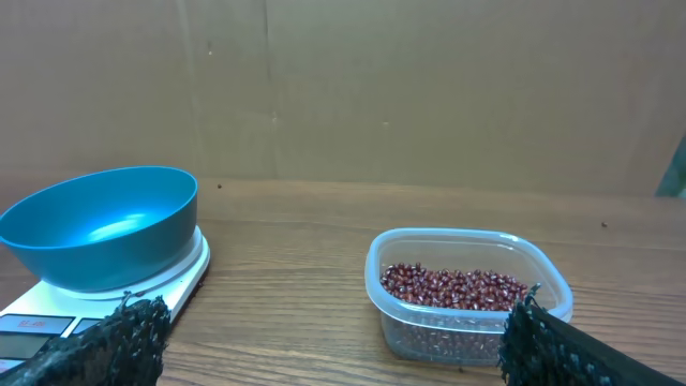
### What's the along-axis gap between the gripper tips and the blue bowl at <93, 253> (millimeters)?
160 mm

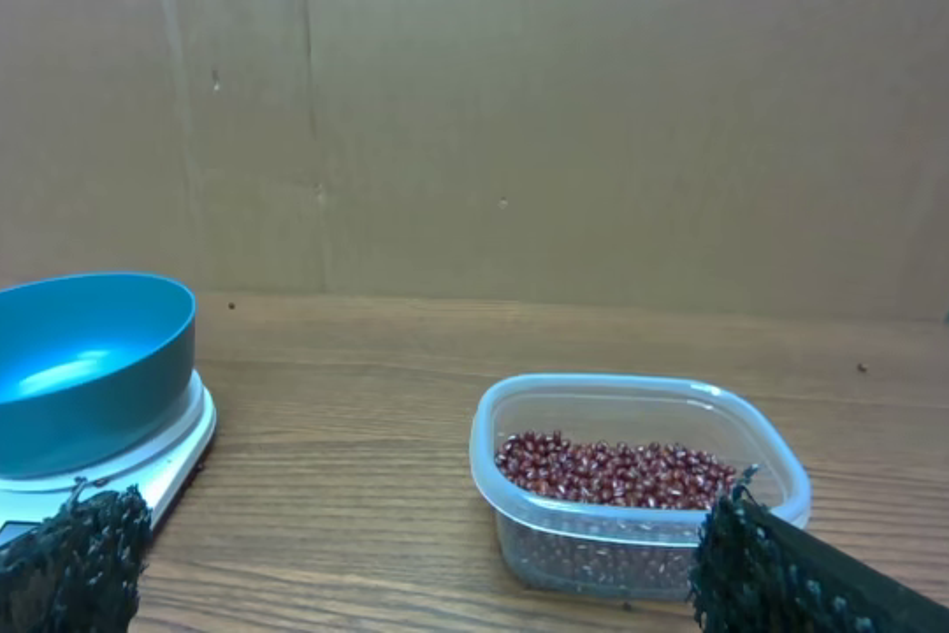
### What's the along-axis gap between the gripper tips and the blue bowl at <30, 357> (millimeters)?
273 mm

